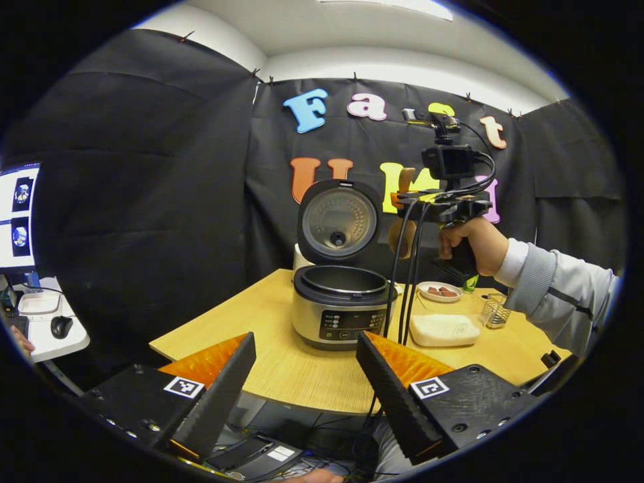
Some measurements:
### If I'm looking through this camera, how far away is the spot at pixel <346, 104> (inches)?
Roughly 37.2 inches.

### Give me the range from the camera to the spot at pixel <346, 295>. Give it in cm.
Depth: 36.3 centimetres.

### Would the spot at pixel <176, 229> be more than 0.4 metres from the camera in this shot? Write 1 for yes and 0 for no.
1

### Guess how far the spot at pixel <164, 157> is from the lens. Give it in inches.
The camera is 23.8 inches from the spot at pixel <164, 157>.

